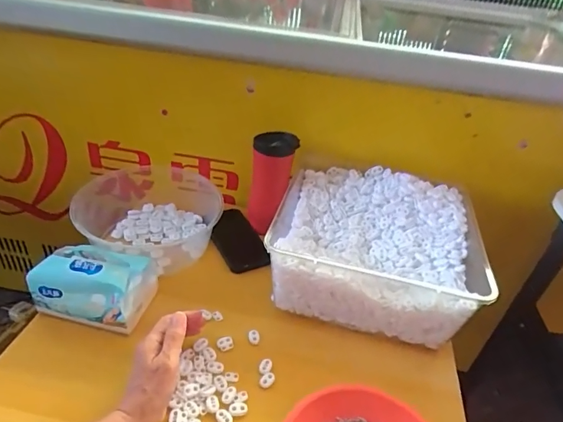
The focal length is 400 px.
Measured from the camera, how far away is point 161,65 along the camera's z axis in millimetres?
730

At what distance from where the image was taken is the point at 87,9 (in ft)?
2.304

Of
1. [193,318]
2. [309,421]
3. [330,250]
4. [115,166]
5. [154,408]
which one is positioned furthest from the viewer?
[115,166]

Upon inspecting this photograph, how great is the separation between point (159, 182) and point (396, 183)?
1.572 ft

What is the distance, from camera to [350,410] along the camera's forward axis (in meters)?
0.500

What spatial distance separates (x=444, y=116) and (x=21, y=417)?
73.1 cm

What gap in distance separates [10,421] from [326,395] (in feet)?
1.192

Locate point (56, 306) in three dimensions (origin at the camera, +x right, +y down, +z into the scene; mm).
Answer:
(-309, 131, 556)

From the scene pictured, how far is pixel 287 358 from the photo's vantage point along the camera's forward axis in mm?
563

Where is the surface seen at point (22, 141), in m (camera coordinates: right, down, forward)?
(-0.552, -0.148, 0.863)

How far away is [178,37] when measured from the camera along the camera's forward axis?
2.238ft

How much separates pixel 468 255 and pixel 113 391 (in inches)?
20.34

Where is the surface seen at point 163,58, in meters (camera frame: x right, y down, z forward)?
(-0.210, -0.271, 0.717)

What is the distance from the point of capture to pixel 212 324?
23.25 inches

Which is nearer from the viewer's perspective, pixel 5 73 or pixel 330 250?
pixel 330 250

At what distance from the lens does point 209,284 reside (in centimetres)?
65.2

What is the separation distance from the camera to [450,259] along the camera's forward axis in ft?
1.985

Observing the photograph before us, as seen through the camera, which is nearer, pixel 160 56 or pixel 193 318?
pixel 193 318

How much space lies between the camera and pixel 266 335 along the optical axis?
58.8cm

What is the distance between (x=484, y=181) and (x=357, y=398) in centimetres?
49.3

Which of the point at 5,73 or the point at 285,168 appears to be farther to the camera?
the point at 5,73

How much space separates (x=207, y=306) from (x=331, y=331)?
7.58 inches

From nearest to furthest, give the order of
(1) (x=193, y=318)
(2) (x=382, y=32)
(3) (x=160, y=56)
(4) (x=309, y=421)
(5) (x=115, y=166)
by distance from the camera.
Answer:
1. (4) (x=309, y=421)
2. (1) (x=193, y=318)
3. (3) (x=160, y=56)
4. (5) (x=115, y=166)
5. (2) (x=382, y=32)
